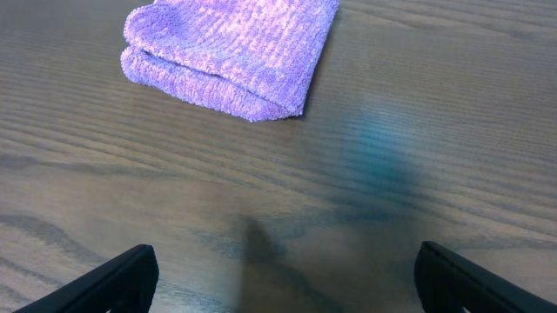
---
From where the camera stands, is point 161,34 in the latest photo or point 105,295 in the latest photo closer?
Point 105,295 in the latest photo.
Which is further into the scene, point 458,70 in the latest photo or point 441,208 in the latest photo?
Point 458,70 in the latest photo.
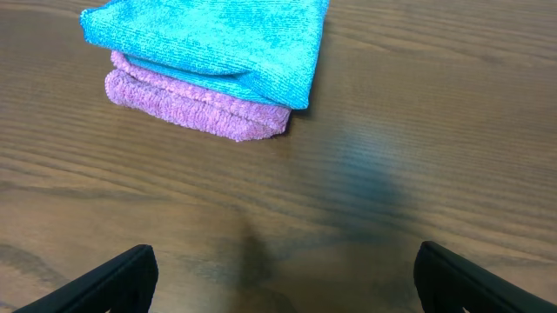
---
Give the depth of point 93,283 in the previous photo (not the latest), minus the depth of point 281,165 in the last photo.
-13.9 centimetres.
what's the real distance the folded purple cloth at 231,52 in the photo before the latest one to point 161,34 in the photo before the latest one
5.8 centimetres.
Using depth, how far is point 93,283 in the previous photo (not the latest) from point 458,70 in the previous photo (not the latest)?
27.2 centimetres.
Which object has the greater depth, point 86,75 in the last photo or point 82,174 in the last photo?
Point 86,75 in the last photo.
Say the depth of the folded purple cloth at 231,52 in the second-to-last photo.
21.4 centimetres.
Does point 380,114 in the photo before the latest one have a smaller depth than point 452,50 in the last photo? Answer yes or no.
Yes.
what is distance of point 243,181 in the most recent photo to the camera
20.4 centimetres.
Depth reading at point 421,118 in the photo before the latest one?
21.1 centimetres.
